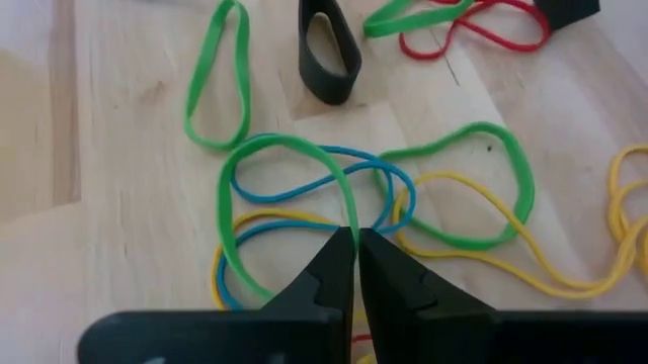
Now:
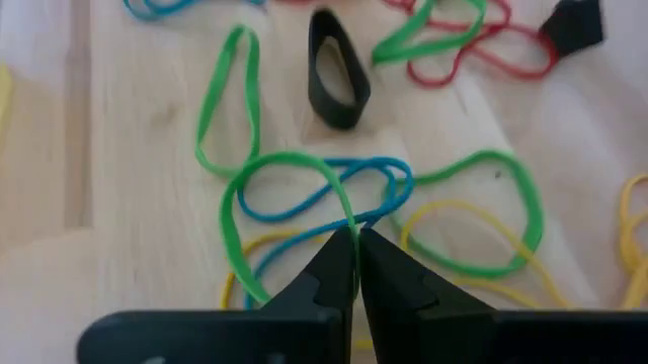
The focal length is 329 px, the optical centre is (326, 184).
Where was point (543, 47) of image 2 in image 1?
[536, 20]
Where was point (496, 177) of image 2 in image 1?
[488, 150]
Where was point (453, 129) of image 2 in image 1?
[445, 103]
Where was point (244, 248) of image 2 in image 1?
[235, 223]
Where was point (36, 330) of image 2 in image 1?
[29, 305]
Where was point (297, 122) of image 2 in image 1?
[287, 97]
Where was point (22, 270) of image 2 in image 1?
[12, 247]
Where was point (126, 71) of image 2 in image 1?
[111, 46]
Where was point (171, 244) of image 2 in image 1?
[162, 219]
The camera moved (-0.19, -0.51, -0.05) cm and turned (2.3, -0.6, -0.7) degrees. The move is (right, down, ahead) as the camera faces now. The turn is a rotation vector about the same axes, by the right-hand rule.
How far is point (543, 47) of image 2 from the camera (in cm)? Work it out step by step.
In image 1: (536, 20)
Lens distortion: small
With the camera's turn undone = (536, 20) rotated by (-2.3, 0.6, 0.7) degrees = (539, 38)
Shift in y = 38 − 47 = -9 px, too small to triangulate
Estimated depth ≈ 16.7 cm
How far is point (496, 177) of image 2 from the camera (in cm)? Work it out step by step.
In image 1: (488, 150)
Lens distortion: small
With the camera's turn undone = (488, 150) rotated by (-2.3, 0.6, 0.7) degrees = (492, 165)
Shift in y = 165 − 177 = -12 px
Pixels from centre = 165 − 184 = -19 px
Depth = (focal length × move down − pixels from centre × move ahead) / shift = (329 × (-0.51) − (-19) × (-0.05)) / (-12) = (-167.79 − 0.95) / (-12) = -168.74 / (-12) = 14.1 cm
